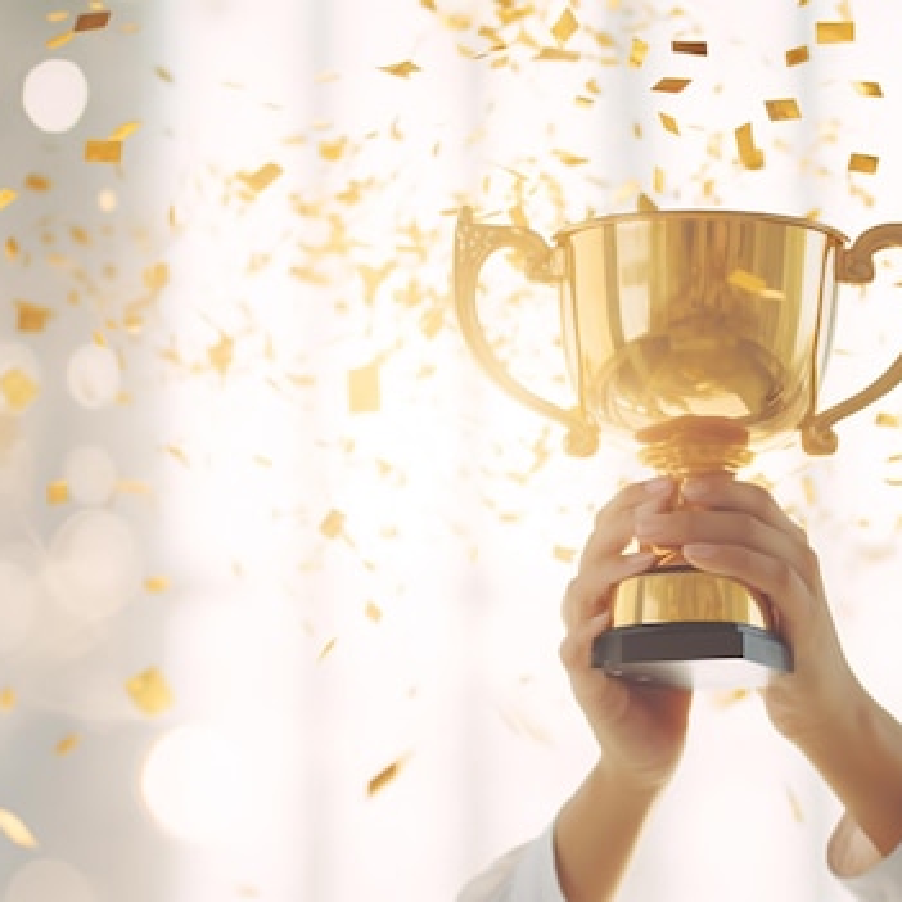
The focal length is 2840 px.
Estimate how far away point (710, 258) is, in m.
1.685
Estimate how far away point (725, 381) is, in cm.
169.4
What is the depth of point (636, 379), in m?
1.697
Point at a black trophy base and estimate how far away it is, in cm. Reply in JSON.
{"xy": [692, 654], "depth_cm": 159.6}
